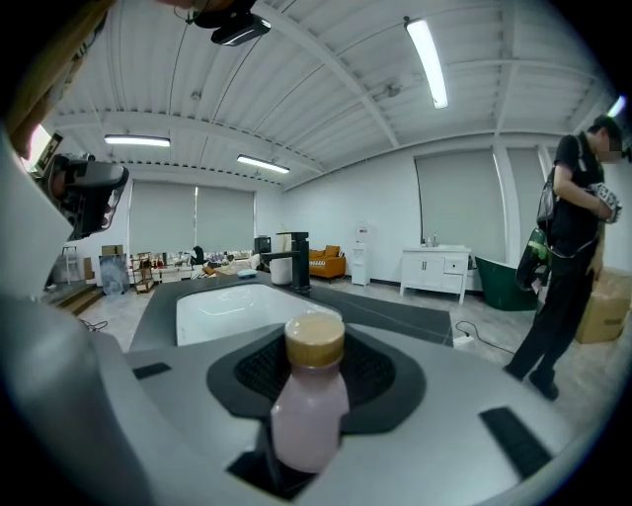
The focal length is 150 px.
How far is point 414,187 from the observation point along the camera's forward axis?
2208 mm

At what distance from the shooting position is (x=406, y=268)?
77.08 inches

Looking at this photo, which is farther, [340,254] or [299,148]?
[340,254]

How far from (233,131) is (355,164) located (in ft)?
7.857

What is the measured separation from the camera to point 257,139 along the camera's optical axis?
206.5 centimetres

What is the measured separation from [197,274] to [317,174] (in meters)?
3.589

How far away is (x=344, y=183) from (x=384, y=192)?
0.949 meters

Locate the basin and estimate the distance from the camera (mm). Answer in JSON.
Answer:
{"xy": [232, 308], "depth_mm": 386}

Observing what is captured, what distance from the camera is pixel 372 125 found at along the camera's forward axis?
6.060 feet

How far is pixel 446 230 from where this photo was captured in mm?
1939

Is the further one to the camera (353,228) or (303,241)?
(353,228)

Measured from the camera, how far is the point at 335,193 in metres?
3.250

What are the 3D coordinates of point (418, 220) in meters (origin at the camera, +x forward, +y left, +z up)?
(2.212, -1.699, 0.469)

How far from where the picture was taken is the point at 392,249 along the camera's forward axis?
2.509m

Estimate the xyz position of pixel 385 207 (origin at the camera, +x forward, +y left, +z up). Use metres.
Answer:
(2.558, -1.254, 0.772)

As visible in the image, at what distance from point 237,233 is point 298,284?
3.994 meters

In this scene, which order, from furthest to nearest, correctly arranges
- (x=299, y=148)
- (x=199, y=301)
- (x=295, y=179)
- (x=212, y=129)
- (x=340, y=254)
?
(x=295, y=179) → (x=340, y=254) → (x=299, y=148) → (x=212, y=129) → (x=199, y=301)

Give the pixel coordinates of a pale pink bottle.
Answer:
(309, 400)

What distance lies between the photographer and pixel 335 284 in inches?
109.22

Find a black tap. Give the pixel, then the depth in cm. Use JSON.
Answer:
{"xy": [297, 259], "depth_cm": 42.5}
